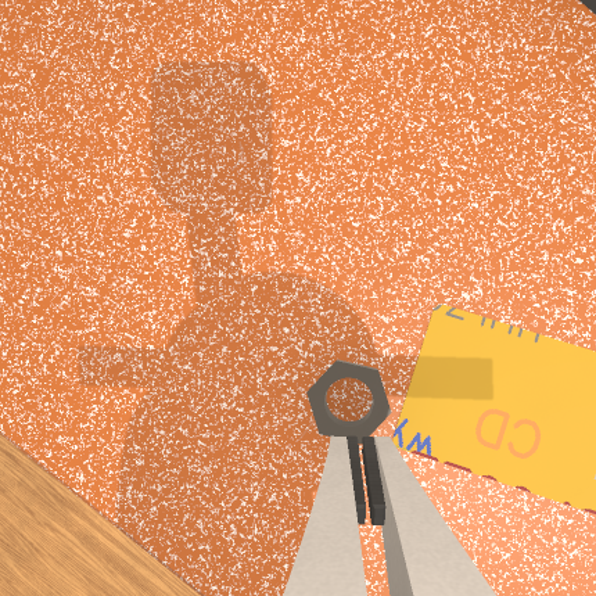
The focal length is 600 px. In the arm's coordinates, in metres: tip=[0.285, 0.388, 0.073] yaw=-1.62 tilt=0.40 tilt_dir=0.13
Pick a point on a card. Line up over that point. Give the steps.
Card: pixel (534, 412)
Where the gripper would land: (359, 400)
Gap right in the image ≈ 0.061 m
Gap up in the image ≈ -0.003 m
Image right, in the arm's axes = (cos(yaw), sin(yaw)) = (cos(-1.62), sin(-1.62)) = (-0.049, -0.999)
Image up, in the arm's axes = (-sin(yaw), cos(yaw)) = (0.999, -0.049)
Move = gap right * image right + gap up * image up = 0.061 * (-0.049, -0.999) + (-0.003) * (0.999, -0.049) = (-0.006, -0.061) m
Target = tip + move = (0.285, 0.388) + (-0.006, -0.061) = (0.279, 0.327) m
Length of the move = sqrt((-0.006)^2 + (-0.061)^2) = 0.061 m
Lined up before moving (within 0.02 m)? 0.061 >= 0.02, so no
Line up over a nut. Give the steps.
Nut: pixel (343, 426)
Where the gripper would land: (359, 400)
Gap right in the image ≈ -0.006 m
Gap up in the image ≈ -0.007 m
Image right, in the arm's axes = (cos(yaw), sin(yaw)) = (cos(-1.62), sin(-1.62)) = (-0.049, -0.999)
Image up, in the arm's axes = (-sin(yaw), cos(yaw)) = (0.999, -0.049)
Move = gap right * image right + gap up * image up = -0.006 * (-0.049, -0.999) + (-0.007) * (0.999, -0.049) = (-0.007, 0.006) m
Target = tip + move = (0.285, 0.388) + (-0.007, 0.006) = (0.278, 0.394) m
Length of the move = sqrt((-0.007)^2 + 0.006^2) = 0.009 m
Lined up before moving (within 0.02 m)? 0.009 < 0.02, so yes
